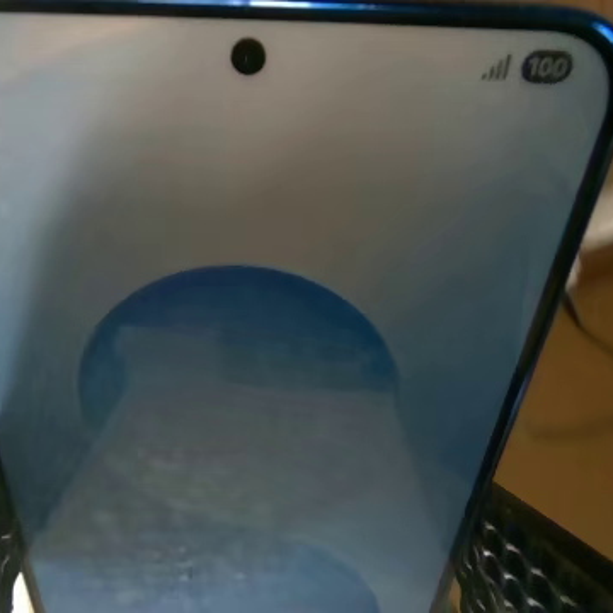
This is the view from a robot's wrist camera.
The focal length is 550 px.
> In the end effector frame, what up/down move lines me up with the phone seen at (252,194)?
The phone is 5.7 centimeters up.
